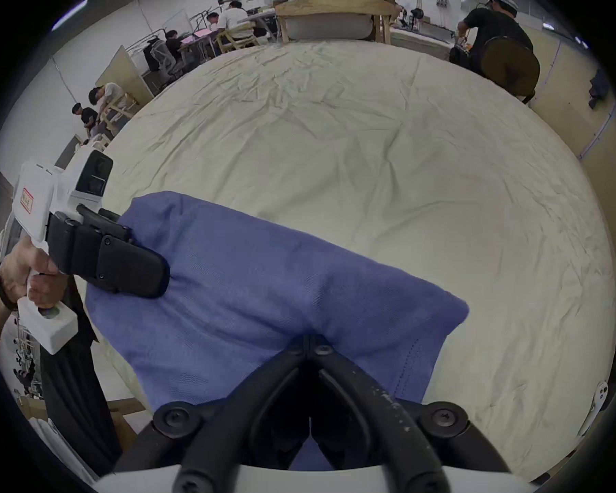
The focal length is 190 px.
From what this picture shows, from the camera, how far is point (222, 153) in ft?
0.686

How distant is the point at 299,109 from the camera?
22.5cm

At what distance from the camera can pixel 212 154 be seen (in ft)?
0.698

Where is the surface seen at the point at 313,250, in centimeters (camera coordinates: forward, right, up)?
(11.0, 0.3, -0.2)

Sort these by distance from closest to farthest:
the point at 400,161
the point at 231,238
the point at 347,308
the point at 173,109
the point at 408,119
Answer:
the point at 347,308 → the point at 231,238 → the point at 400,161 → the point at 408,119 → the point at 173,109

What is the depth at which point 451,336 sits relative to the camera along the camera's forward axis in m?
0.105

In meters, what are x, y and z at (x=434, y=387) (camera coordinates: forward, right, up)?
(0.093, 0.089, -0.099)

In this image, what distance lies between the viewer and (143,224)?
12.9cm

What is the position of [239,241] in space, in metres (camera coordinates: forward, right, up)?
(0.116, -0.043, 0.003)

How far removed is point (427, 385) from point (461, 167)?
212 mm

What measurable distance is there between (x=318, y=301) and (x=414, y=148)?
0.626ft

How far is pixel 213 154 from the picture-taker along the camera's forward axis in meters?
0.212

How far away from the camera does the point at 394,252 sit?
0.136m

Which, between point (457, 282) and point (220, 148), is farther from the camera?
point (220, 148)

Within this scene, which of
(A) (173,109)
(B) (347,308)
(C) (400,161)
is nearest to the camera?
(B) (347,308)

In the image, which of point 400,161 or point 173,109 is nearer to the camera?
point 400,161

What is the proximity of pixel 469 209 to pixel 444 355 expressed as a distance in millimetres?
132

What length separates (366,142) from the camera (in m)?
0.183

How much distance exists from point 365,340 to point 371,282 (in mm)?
34

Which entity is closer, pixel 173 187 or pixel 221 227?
pixel 221 227

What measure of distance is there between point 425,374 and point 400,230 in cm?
10.6

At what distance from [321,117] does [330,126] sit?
27 mm

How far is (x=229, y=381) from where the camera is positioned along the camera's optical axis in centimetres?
9.7
